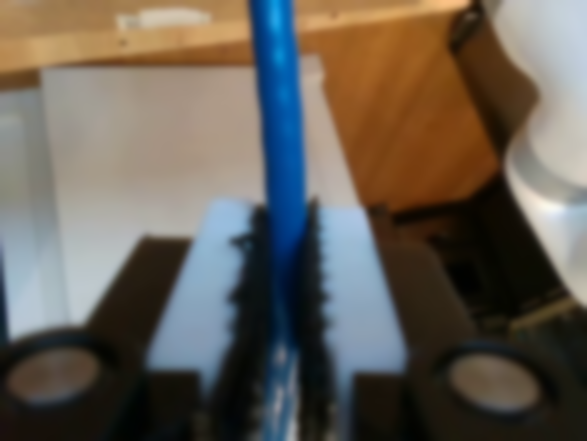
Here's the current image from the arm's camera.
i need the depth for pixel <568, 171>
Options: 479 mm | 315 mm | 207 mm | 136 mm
479 mm
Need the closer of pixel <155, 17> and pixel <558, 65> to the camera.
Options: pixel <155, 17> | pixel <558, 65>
pixel <558, 65>
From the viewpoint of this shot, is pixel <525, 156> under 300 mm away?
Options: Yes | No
No
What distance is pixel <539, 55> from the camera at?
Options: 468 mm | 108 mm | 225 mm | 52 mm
468 mm
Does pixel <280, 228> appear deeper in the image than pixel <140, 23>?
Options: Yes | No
No
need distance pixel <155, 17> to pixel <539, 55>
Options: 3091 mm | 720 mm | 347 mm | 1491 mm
347 mm
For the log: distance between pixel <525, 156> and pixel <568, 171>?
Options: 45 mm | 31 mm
45 mm
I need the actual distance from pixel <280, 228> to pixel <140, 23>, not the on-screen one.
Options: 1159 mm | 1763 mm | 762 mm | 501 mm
501 mm
